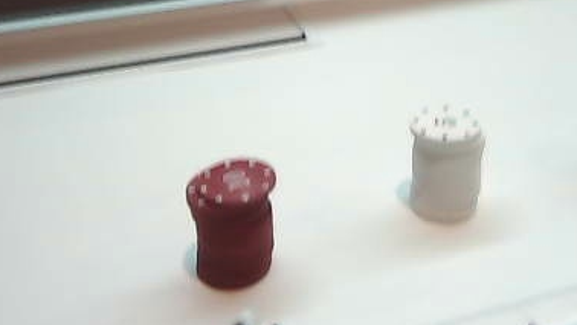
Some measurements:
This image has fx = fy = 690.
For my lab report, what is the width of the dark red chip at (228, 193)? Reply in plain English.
Best guess: 3.7 centimetres.
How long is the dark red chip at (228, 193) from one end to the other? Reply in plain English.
That's around 6.3 centimetres.
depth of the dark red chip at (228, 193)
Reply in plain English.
Maybe 32.9 centimetres.
